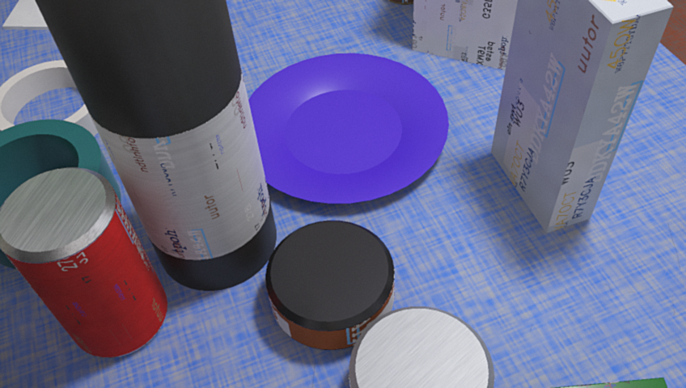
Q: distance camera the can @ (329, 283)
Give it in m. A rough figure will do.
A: 0.43 m or so.
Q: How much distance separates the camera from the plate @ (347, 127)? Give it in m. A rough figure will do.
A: That's 0.56 m.
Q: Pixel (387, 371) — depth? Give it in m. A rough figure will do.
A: Around 0.39 m.
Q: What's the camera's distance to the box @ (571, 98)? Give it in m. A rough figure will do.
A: Looks like 0.40 m.
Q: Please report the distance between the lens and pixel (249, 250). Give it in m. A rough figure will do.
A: Looks like 0.46 m.
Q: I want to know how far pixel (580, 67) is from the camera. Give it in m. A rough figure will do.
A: The camera is 0.38 m from pixel (580, 67).
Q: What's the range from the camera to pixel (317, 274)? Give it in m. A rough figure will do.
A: Looks like 0.43 m.
